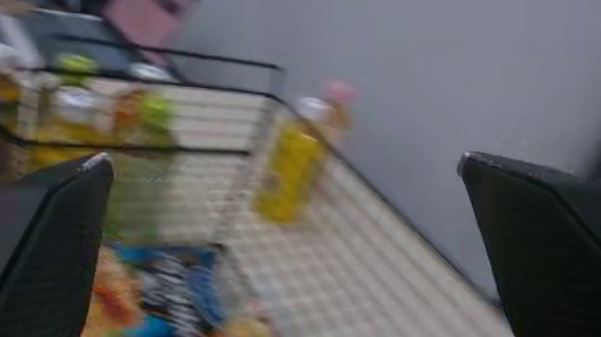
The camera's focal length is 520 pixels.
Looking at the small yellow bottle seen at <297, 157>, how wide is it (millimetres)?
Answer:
56 millimeters
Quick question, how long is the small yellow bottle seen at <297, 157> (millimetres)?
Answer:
154 millimeters
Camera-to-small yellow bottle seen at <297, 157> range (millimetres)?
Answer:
593 millimeters
